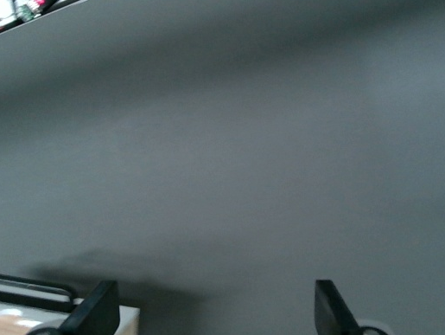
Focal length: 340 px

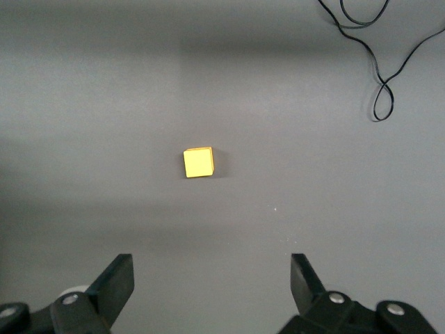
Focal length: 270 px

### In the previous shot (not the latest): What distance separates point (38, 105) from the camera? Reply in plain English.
59.7 centimetres, roughly.

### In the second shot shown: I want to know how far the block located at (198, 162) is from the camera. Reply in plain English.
The block located at (198, 162) sits about 50.5 centimetres away.

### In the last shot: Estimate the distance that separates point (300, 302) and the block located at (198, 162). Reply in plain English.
roughly 39.3 centimetres

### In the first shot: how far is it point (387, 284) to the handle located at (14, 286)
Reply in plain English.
Roughly 58.3 centimetres in a straight line.

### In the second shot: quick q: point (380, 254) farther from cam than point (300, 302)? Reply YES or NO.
YES

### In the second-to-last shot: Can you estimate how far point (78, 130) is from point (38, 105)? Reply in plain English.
Best guess: 8.6 centimetres.

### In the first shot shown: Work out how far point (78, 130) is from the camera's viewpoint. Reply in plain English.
I'd say 59.0 centimetres.

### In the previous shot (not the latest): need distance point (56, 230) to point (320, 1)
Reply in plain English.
approx 59.6 centimetres

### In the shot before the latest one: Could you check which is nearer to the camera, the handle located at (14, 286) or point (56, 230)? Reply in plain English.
Should be the handle located at (14, 286).

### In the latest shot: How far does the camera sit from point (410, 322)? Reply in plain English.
About 8.9 centimetres.

